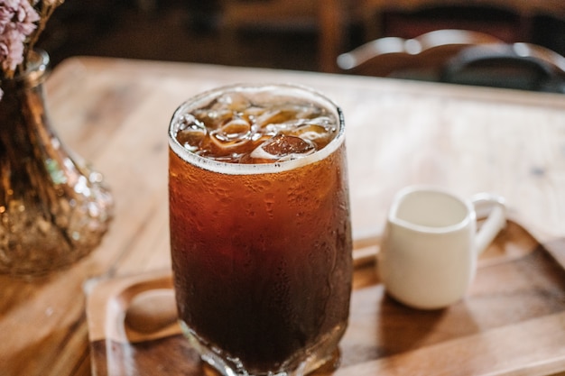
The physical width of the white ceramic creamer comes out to 69 millimetres.
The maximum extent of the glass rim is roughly 75 millimetres.
